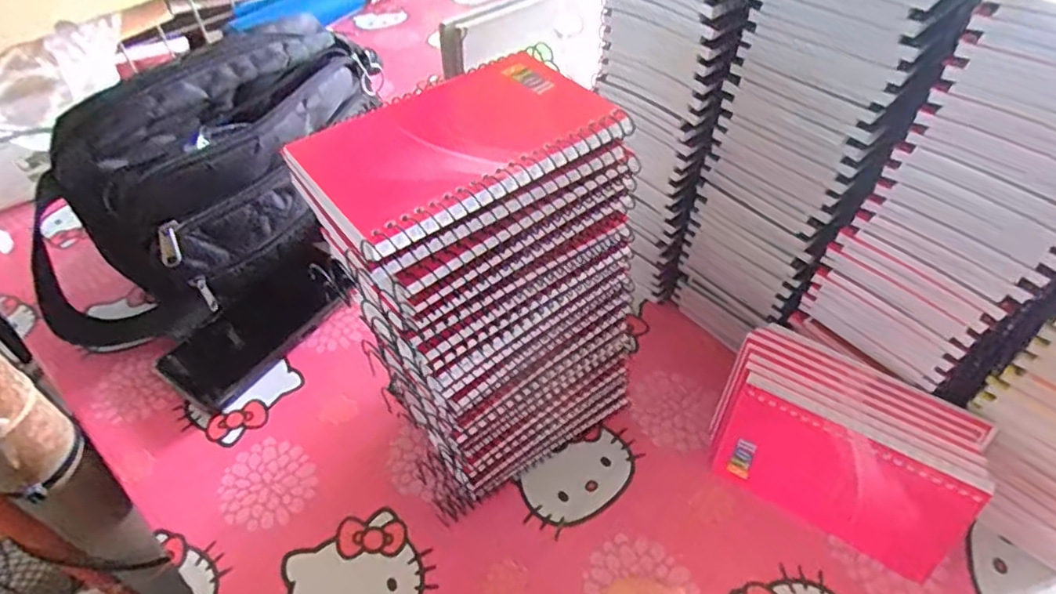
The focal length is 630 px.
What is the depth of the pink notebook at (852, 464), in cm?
37.0
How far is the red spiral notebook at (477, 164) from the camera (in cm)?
27.6
